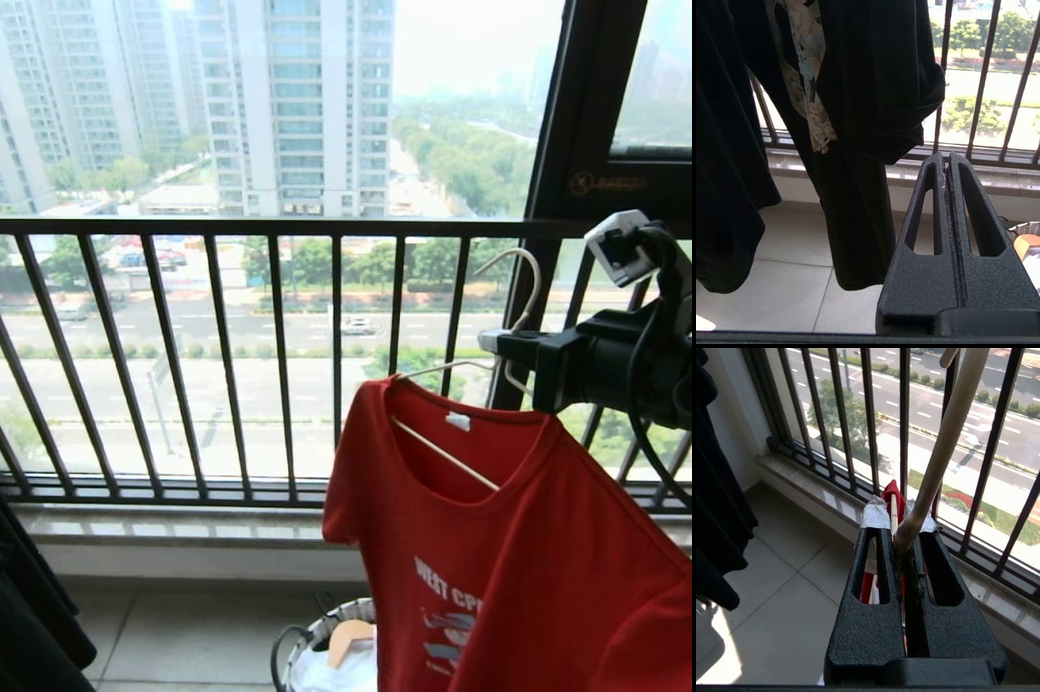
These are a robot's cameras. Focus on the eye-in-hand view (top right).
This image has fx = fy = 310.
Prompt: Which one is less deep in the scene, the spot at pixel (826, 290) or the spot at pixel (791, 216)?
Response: The spot at pixel (826, 290) is closest.

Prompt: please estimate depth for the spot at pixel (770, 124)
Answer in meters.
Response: It's 1.34 m away.

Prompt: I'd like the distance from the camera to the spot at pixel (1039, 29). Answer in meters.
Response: 0.83 m, roughly.

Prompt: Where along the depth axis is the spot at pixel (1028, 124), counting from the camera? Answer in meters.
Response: Close to 1.07 m.

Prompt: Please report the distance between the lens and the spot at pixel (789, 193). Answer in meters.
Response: About 1.43 m from the camera.

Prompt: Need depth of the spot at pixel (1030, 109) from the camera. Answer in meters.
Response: Roughly 1.03 m from the viewpoint.

